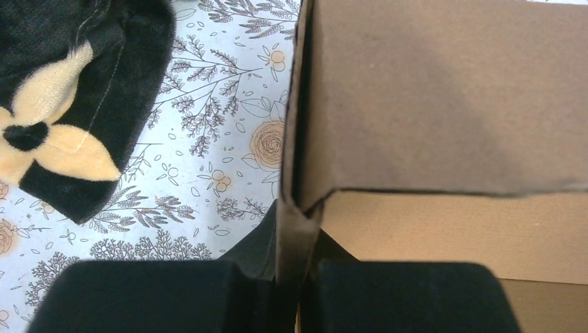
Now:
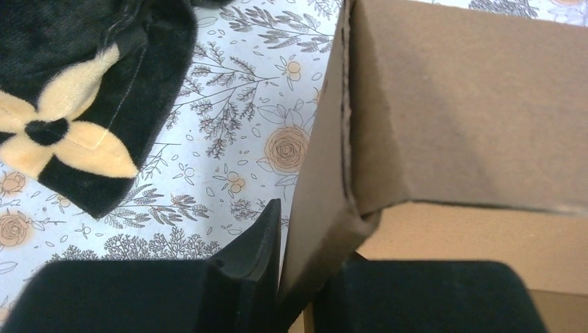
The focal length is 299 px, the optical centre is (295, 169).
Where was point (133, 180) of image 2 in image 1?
[116, 182]
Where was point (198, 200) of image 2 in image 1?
[183, 201]
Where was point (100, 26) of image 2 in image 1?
[71, 24]
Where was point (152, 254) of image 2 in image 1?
[138, 259]
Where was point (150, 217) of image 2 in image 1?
[134, 220]
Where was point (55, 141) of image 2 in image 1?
[35, 146]
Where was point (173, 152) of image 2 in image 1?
[155, 152]
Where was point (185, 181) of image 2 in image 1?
[169, 182]
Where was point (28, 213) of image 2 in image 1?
[12, 220]
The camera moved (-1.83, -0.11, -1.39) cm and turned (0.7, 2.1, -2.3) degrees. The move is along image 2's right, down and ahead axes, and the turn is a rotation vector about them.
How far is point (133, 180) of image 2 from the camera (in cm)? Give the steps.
In image 1: (116, 182)
Lens distortion: small
Without the rotation = (116, 182) rotated by (-0.7, -2.1, 2.3) degrees = (100, 178)
Shift in x = 100 - 133 = -33 px
Pixels from centre = 100 - 295 = -195 px
Depth = (focal length × move right - pixels from centre × move ahead) / shift = (299 × (-1.83) - (-195) × (-1.39)) / (-33) = (-547.17 - 271.05) / (-33) = -818.22 / (-33) = 24.8 cm
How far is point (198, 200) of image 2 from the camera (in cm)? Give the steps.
In image 1: (183, 201)
Lens distortion: small
Without the rotation = (183, 201) rotated by (-0.7, -2.1, 2.3) degrees = (169, 200)
Shift in x = 169 - 198 = -29 px
Pixels from centre = 169 - 295 = -126 px
Depth = (focal length × move right - pixels from centre × move ahead) / shift = (299 × (-1.83) - (-126) × (-1.39)) / (-29) = (-547.17 - 175.14) / (-29) = -722.31 / (-29) = 24.9 cm
